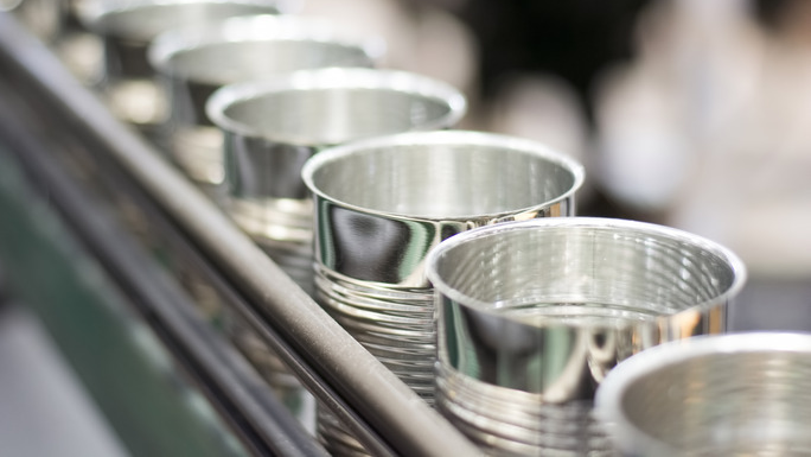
[request] Would the shiny silver can @ (414, 221) make it through a 1.3 inches-wide passage? Answer in JSON.
[reply] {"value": false}
[request] what is distance of the shiny silver can @ (414, 221) to the camera
[inches] Answer in JSON.
[reply] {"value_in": 16.8}
[request] need width of the empty metal can @ (237, 64)
[inches] Answer in JSON.
[reply] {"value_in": 2.9}
[request] How far away from the viewer does the empty metal can @ (237, 64) sit in inches? Answer in JSON.
[reply] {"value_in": 24.5}
